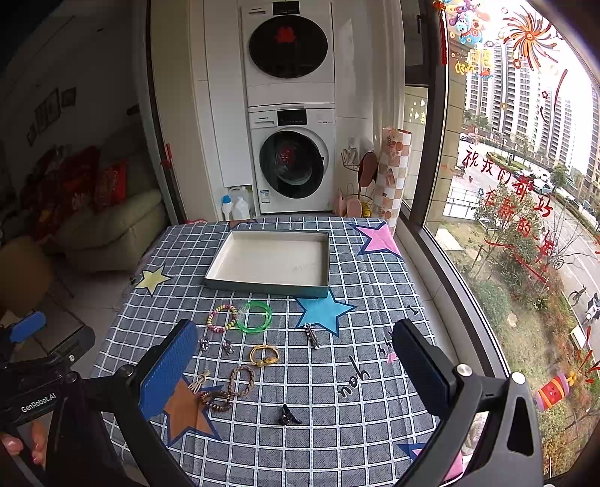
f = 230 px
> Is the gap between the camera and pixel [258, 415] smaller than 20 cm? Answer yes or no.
no
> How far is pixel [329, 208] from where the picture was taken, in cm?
Roughly 180.7 cm.
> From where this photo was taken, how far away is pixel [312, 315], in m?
Looks like 0.466 m.
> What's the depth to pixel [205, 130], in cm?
Roughly 122.6 cm from the viewpoint.
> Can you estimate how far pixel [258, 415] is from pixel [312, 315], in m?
Somewhere around 0.231 m.
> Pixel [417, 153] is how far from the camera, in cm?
I'd say 122.1 cm.
